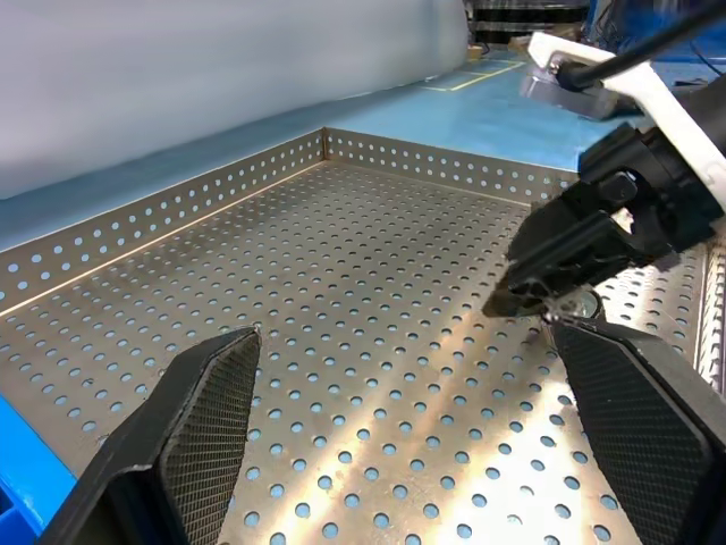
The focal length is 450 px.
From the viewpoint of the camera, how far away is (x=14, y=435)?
0.519ft

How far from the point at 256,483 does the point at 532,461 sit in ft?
0.424

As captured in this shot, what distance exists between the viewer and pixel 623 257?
219mm

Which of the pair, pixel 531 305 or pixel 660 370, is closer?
pixel 660 370

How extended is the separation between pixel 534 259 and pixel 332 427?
145 millimetres

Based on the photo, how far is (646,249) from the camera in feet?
0.689

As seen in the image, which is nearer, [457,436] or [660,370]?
[660,370]

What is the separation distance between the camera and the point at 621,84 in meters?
0.181

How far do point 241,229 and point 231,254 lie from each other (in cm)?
4.5

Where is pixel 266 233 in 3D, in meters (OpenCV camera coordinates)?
(-0.091, -0.038, 0.407)

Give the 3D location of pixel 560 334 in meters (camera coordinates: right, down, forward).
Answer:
(0.045, 0.014, 0.104)

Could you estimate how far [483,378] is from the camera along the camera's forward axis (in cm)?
25.4

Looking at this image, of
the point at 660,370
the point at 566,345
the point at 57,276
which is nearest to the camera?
the point at 660,370

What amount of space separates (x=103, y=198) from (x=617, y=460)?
1.722ft

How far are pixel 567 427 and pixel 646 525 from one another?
0.554ft

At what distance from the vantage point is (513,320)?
29.6cm

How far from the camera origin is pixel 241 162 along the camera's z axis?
461mm

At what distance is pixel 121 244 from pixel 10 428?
245 mm

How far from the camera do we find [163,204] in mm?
403

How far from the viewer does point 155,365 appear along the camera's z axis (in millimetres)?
268

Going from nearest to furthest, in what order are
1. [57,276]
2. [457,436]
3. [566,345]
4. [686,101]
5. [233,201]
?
[566,345] < [686,101] < [457,436] < [57,276] < [233,201]

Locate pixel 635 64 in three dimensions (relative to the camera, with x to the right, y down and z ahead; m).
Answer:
(0.100, -0.079, 0.165)

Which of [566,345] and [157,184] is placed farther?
[157,184]
